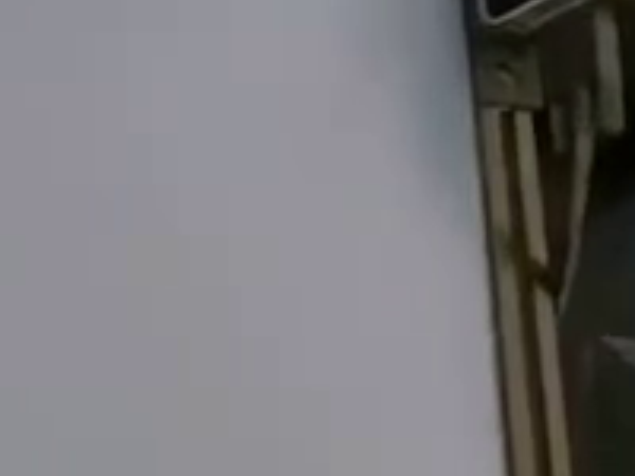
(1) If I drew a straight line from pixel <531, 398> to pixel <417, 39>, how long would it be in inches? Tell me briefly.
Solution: Straight line: 9.8 inches.
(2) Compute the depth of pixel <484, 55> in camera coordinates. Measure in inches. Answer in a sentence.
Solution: It's about 13.7 inches away.
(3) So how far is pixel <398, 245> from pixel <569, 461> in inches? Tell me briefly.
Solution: Somewhere around 8.6 inches.
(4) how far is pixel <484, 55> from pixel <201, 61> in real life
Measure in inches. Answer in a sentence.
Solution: It's about 3.8 inches.
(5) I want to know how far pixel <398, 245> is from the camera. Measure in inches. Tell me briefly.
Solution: Approximately 12.6 inches.
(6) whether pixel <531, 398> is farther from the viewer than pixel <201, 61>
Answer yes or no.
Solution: no
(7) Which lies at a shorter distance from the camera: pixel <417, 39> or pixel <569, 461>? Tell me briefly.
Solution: Pixel <569, 461>.
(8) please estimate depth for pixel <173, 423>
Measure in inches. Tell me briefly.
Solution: Roughly 10.7 inches from the viewpoint.
